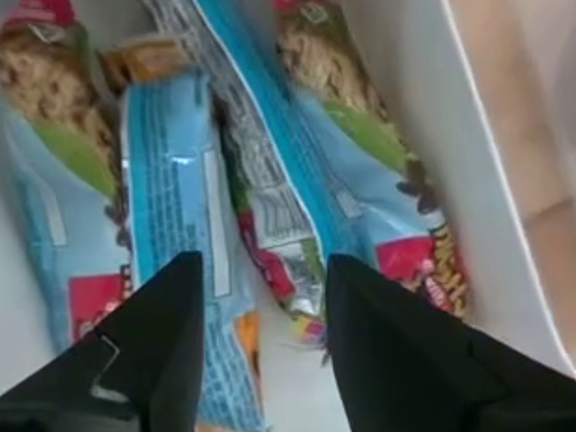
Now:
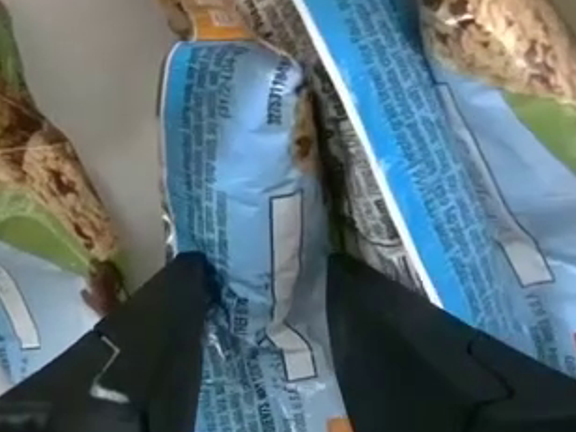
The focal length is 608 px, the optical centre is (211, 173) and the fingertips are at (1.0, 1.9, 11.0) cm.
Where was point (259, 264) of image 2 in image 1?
[198, 199]
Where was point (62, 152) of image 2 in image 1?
[106, 121]
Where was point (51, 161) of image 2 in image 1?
[99, 125]
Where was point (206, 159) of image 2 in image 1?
[161, 141]
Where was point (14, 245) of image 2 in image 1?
[70, 170]
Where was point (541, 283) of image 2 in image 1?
[356, 217]
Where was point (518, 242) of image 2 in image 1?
[342, 191]
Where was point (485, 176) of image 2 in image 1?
[316, 147]
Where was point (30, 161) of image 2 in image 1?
[88, 122]
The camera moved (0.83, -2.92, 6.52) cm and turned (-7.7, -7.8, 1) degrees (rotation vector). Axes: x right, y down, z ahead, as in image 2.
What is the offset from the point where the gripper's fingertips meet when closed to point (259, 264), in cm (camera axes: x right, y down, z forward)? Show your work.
Same point in image 1: (198, 199)
Lens distortion: small
Without the rotation = (198, 199) rotated by (7.7, 7.8, -1) degrees = (281, 116)
Parallax in y = 116 - 264 = -148 px
Pixels from centre = 116 - 173 = -57 px
Depth = (focal length × move down - pixels from centre × move ahead) / parallax = (608 × (-2.92) - (-57) × 6.52) / (-148) = (-1775.36 - (-371.64)) / (-148) = -1403.72 / (-148) = 9.5 cm
Right of the camera = (x - centre x) × depth / focal length = (259 - 211) × 9.5 / 608 = 0.8 cm
Down from the camera = (y - centre y) × depth / focal length = (264 - 173) × 9.5 / 608 = 1.4 cm
From the fingertips = (right, down, depth) - fingertips = (0.8, 1.4, 9.5) - (1.0, 1.9, 11.0) = (-0.2, -0.5, -1.5) cm
Would closing now pinch that exact spot? yes
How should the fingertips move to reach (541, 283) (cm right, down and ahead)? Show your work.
Same point in image 1: (356, 217)
Lens distortion: small
Without the rotation = (356, 217) rotated by (7.7, 7.8, -1) degrees = (447, 132)
Parallax in y = 132 - 283 = -151 px
Pixels from centre = 132 - 173 = -41 px
Depth = (focal length × move down - pixels from centre × move ahead) / parallax = (608 × (-2.92) - (-41) × 6.52) / (-151) = (-1775.36 - (-267.32)) / (-151) = -1508.04 / (-151) = 10.0 cm
Right of the camera = (x - centre x) × depth / focal length = (541 - 211) × 10.0 / 608 = 5.4 cm
Down from the camera = (y - centre y) × depth / focal length = (283 - 173) × 10.0 / 608 = 1.8 cm
From the fingertips = (right, down, depth) - fingertips = (5.4, 1.8, 10.0) - (1.0, 1.9, 11.0) = (4.4, -0.1, -1.0) cm
Would closing now pinch that exact spot? maybe
